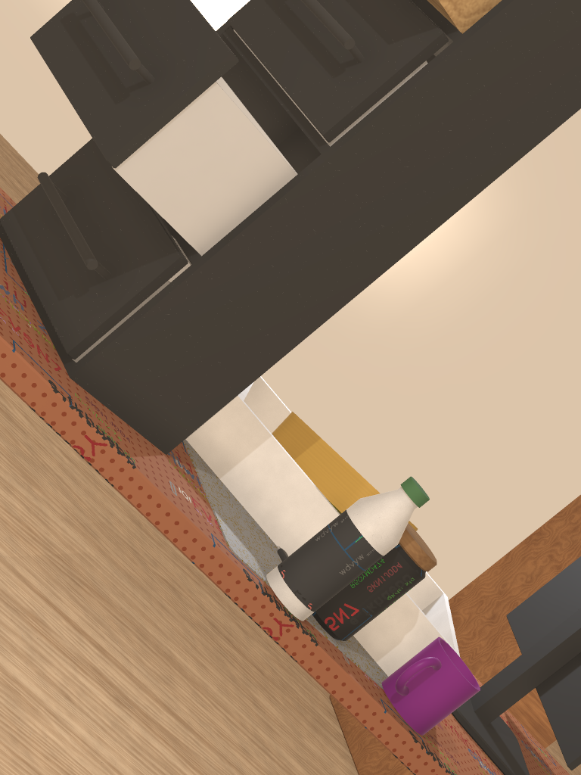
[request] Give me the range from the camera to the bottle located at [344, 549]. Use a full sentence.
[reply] From the viewpoint of this photo, the bottle located at [344, 549] is 5.1 ft away.
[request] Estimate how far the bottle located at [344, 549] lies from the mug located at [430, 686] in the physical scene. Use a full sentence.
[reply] A straight line from the mug located at [430, 686] to the bottle located at [344, 549] would be 0.7 ft long.
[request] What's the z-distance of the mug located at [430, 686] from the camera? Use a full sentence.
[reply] The depth of the mug located at [430, 686] is 5.4 ft.
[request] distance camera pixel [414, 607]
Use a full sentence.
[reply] Pixel [414, 607] is at a depth of 5.7 ft.
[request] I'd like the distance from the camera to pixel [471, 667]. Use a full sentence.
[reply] The distance between the camera and pixel [471, 667] comes out to 12.8 ft.
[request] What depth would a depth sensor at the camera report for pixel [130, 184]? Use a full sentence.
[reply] Pixel [130, 184] appears at a camera distance of 4.6 ft.
